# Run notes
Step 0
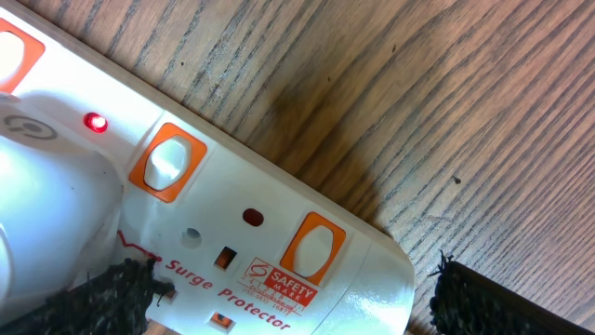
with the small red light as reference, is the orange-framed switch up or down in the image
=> down
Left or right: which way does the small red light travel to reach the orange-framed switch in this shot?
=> right
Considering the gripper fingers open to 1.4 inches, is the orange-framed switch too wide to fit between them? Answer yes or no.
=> no
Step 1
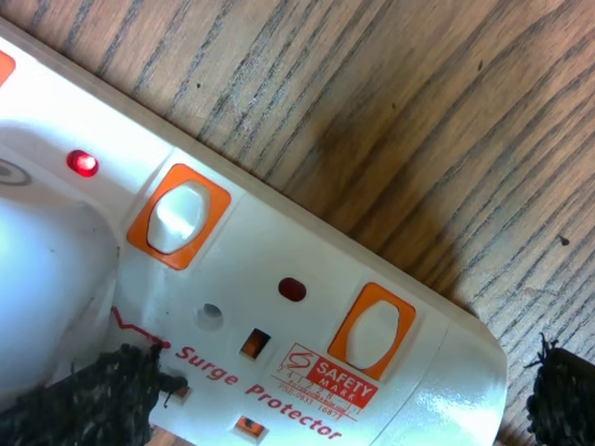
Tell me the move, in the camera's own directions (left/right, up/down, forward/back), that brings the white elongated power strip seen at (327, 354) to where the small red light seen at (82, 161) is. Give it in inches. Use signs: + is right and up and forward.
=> -2.2, 1.9, -0.5
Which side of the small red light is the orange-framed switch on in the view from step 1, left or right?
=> right
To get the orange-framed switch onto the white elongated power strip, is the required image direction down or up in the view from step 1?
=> down
